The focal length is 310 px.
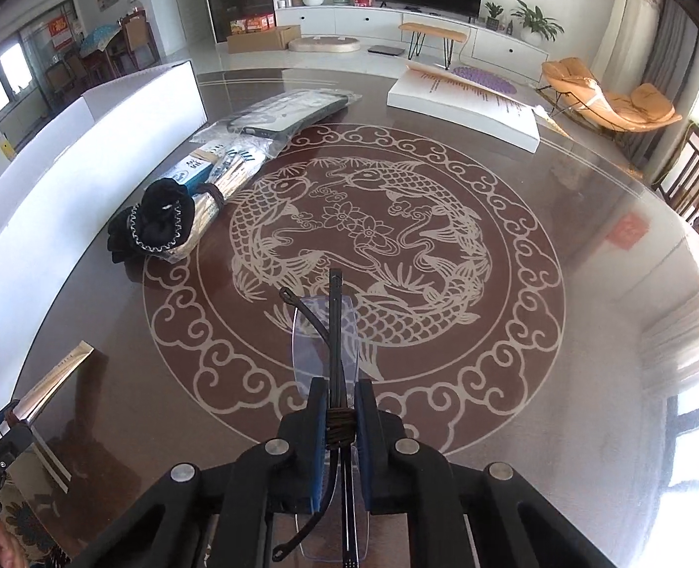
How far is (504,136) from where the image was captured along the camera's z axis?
0.33 metres

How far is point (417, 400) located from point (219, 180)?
229 mm

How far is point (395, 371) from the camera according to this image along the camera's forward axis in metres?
0.18

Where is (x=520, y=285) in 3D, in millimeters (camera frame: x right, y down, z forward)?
(136, -1, 216)

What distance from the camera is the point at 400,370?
182mm

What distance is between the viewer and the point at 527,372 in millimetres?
180

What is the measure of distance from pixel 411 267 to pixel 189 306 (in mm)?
167

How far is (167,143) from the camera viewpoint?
30.3cm

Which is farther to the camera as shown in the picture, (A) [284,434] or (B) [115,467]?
(B) [115,467]

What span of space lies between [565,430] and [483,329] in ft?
0.33

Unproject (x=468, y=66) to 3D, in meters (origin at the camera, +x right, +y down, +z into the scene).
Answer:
(0.980, -1.795, 1.884)

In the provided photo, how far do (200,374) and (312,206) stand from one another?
0.528 ft

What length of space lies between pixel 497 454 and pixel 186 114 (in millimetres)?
472

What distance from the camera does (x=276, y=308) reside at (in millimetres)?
203

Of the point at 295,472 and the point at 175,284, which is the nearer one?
the point at 295,472

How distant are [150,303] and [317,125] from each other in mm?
268

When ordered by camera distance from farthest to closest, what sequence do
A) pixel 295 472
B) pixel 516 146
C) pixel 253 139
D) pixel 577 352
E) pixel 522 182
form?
pixel 516 146 → pixel 522 182 → pixel 253 139 → pixel 577 352 → pixel 295 472

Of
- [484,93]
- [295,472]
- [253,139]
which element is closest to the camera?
[295,472]

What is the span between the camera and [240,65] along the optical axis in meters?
1.95

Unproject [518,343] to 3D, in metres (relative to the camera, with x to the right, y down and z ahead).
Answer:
(0.121, 0.040, 0.191)

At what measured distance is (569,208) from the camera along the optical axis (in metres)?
0.27

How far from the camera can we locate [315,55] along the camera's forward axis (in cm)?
194.9

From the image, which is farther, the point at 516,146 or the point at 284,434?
the point at 516,146
